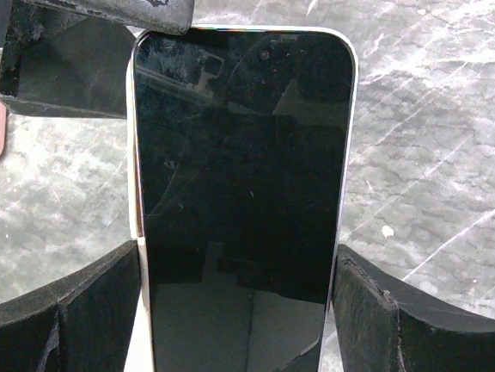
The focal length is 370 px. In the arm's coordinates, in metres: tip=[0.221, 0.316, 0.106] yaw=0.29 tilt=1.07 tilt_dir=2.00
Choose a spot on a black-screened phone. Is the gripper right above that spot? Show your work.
Black-screened phone: pixel (243, 207)
Going straight down, the gripper lands at: (239, 251)
Error right in the image: about 0.009 m
Error up in the image: about 0.013 m
Image right, in the arm's axes = (cos(yaw), sin(yaw)) = (cos(0.29), sin(0.29)) = (0.958, 0.286)
Image up, in the arm's axes = (-sin(yaw), cos(yaw)) = (-0.286, 0.958)
Move = error right * image right + error up * image up = 0.009 * (0.958, 0.286) + 0.013 * (-0.286, 0.958) = (0.005, 0.015) m
Target = tip + move = (0.221, 0.316) + (0.005, 0.015) = (0.226, 0.331) m
Distance to move = sqrt(0.005^2 + 0.015^2) = 0.016 m
Lined up (within 0.02 m)? 0.016 < 0.02, so yes
